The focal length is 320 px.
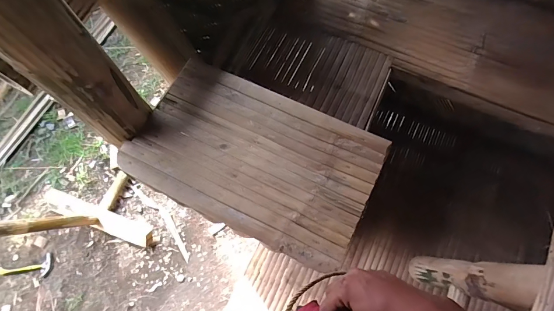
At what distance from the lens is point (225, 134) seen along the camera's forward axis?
24.79 inches

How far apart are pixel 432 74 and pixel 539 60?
368mm

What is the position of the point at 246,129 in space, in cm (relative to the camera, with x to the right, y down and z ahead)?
(-6.0, -5.1, 63.1)

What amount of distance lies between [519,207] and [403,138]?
499 mm

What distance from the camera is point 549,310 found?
1.752 feet

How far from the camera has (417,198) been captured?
1358mm

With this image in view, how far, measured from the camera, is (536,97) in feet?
3.312

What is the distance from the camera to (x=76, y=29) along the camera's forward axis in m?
0.428

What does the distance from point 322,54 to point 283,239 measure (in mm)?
699

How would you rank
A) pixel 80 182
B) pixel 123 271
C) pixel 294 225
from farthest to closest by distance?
pixel 80 182 > pixel 123 271 > pixel 294 225

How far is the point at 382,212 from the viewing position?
4.393 ft

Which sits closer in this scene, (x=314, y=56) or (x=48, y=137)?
(x=314, y=56)

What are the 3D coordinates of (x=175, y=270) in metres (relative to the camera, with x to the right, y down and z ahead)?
(-0.490, 0.558, 1.571)

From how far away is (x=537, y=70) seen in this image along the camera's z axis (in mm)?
1045

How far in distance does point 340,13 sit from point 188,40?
22.98 inches

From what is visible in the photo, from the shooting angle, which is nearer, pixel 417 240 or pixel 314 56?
pixel 314 56

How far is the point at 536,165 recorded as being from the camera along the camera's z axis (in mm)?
1246

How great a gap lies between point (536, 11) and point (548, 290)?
0.963 meters

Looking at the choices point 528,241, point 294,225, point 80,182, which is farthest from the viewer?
point 80,182

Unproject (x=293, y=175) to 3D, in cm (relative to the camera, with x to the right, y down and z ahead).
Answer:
(3.0, 3.7, 59.4)

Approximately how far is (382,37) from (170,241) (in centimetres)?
131.9

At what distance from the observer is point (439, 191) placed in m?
1.349

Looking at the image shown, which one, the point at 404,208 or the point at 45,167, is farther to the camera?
the point at 45,167
